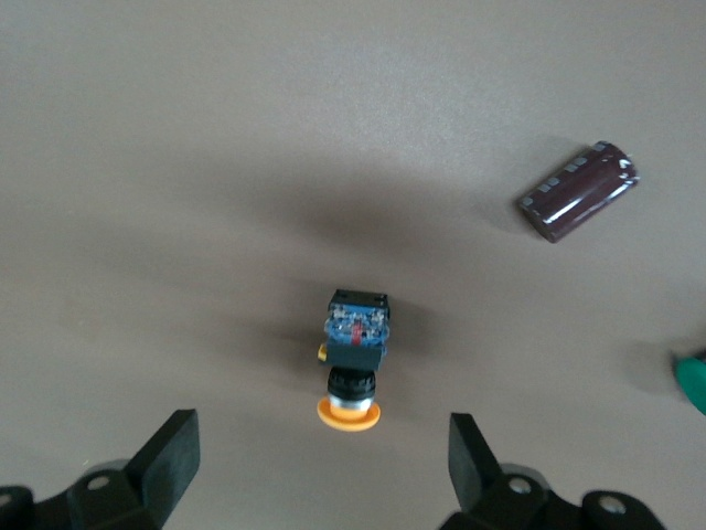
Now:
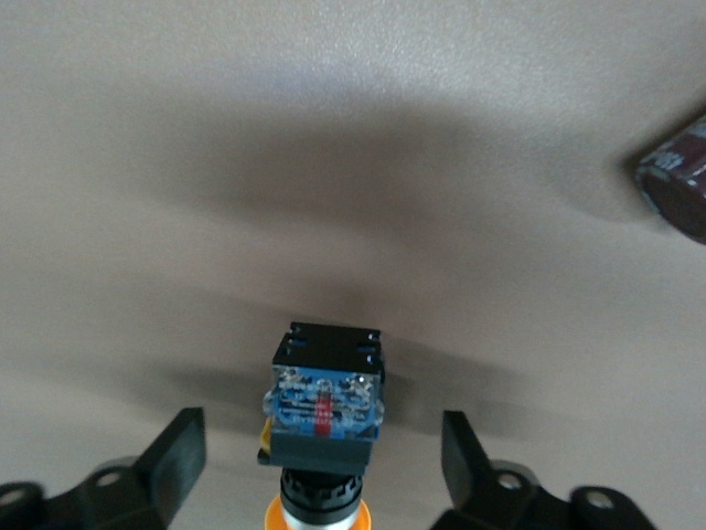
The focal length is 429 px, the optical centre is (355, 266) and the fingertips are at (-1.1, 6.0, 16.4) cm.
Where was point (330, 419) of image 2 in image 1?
[360, 335]
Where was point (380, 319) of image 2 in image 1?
[384, 288]
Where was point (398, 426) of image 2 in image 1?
[397, 354]
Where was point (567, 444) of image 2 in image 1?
[496, 366]
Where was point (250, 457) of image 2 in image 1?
[306, 376]
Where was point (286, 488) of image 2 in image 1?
[332, 382]
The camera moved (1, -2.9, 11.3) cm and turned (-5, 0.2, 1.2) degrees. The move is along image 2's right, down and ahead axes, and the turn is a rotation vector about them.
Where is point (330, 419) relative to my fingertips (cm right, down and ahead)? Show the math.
In image 1: (360, 335)
Lens distortion: small
Without the rotation = (360, 335) rotated by (5, -0.2, -1.2) degrees = (359, 297)
Parallax in y = 297 - 419 = -122 px
Pixels from centre = 297 - 266 = 31 px
Depth = (focal length · move down - pixels from centre · move ahead) / parallax = (429 · (-2.9) - 31 · 11.3) / (-122) = (-1244.1 - 350.3) / (-122) = -1594.4 / (-122) = 13.1 cm
Right of the camera = (x - centre x) · depth / focal length = (330 - 355) · 13.1 / 429 = -0.8 cm
Down from the camera = (y - centre y) · depth / focal length = (419 - 266) · 13.1 / 429 = 4.7 cm
From the fingertips = (right, down, depth) - fingertips = (-0.8, 4.7, 13.1) - (-1.1, 6.0, 16.4) = (0.3, -1.3, -3.3) cm
Is that point where the fingertips would close? maybe
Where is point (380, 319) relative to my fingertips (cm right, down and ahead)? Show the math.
In image 1: (384, 288)
Lens distortion: small
Without the rotation = (384, 288) rotated by (5, -0.2, -1.2) degrees = (383, 250)
Parallax in y = 250 - 319 = -69 px
Pixels from centre = 250 - 266 = -16 px
Depth = (focal length · move down - pixels from centre · move ahead) / parallax = (429 · (-2.9) - (-16) · 11.3) / (-69) = (-1244.1 - (-180.8)) / (-69) = -1063.3 / (-69) = 15.4 cm
Right of the camera = (x - centre x) · depth / focal length = (380 - 355) · 15.4 / 429 = 0.9 cm
Down from the camera = (y - centre y) · depth / focal length = (319 - 266) · 15.4 / 429 = 1.9 cm
From the fingertips = (right, down, depth) - fingertips = (0.9, 1.9, 15.4) - (-1.1, 6.0, 16.4) = (2.0, -4.1, -1.0) cm
Is that point where the fingertips would close? no
